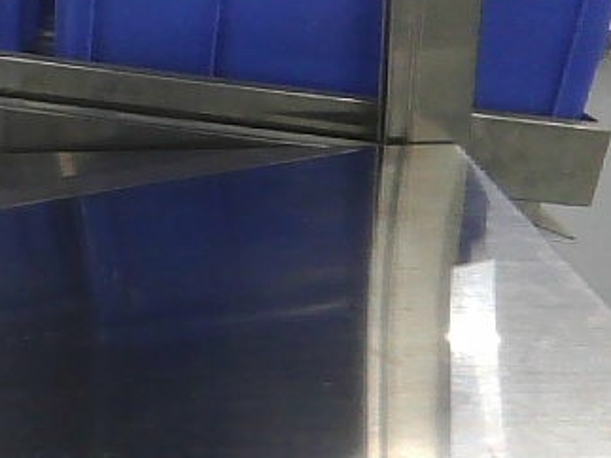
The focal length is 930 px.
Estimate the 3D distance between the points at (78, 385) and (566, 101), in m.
0.570
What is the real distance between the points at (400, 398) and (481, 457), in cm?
4.7
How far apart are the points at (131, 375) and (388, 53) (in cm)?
41.7
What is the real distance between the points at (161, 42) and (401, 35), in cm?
20.1
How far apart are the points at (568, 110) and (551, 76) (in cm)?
3.3
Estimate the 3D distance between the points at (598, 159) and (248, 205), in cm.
29.7
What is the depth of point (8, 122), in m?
0.706
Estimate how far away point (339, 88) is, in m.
0.771
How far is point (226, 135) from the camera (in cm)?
75.1
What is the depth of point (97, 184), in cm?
77.0
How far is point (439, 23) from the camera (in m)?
0.678
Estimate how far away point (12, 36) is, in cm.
84.7
